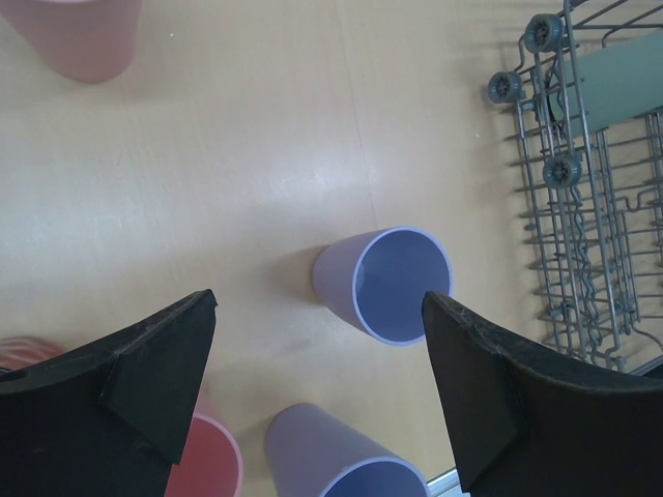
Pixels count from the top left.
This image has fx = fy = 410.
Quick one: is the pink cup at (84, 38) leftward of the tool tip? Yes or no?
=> Yes.
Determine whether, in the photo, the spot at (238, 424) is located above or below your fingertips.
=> Below.
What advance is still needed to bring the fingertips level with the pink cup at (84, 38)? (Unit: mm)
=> 133 mm.
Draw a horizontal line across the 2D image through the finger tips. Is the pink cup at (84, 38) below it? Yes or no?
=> No.
